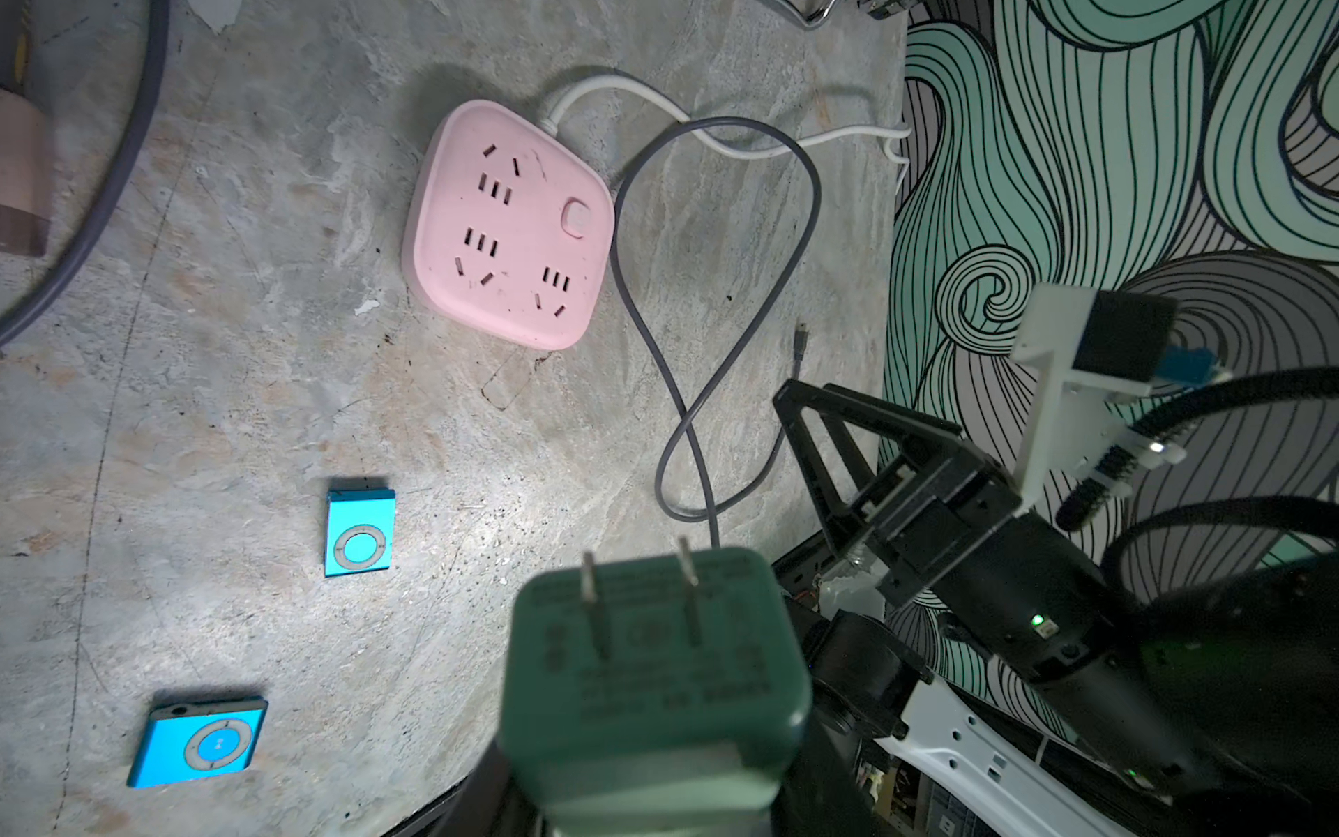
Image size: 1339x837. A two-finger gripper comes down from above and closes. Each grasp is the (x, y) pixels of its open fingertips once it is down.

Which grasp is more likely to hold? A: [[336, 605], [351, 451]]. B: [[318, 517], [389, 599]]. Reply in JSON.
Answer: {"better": "A", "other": "finger_hits_object"}

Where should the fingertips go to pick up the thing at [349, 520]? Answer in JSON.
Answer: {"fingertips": [[296, 534], [411, 522]]}

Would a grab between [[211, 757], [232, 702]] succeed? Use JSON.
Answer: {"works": false, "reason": "too_narrow"}

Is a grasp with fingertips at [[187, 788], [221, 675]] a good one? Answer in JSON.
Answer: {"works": true}

